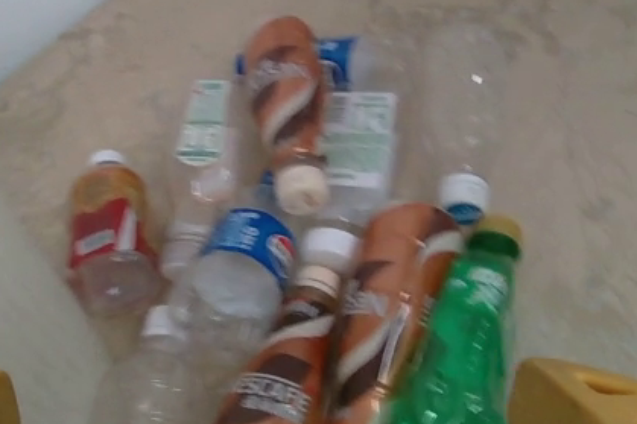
Where should a robot be, left or right of the blue-capped bottle seen at [464, 58], to pull it away from the side edge of the picture it's nearest? -> Left.
Suppose this photo were printed on window glass so it reads correctly from indoors. Seen from outdoors, is the blue-capped bottle seen at [464, 58] to the right or left of the white cap seen at [301, 190]? -> Left.
